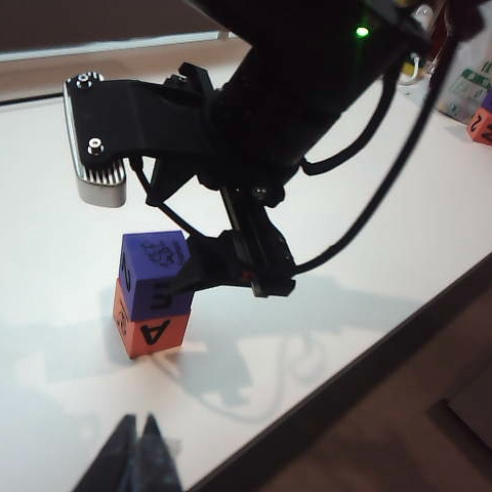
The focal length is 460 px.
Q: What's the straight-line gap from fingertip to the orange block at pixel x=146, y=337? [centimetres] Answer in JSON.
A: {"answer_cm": 30.3}
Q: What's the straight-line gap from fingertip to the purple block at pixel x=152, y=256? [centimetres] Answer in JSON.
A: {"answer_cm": 26.6}
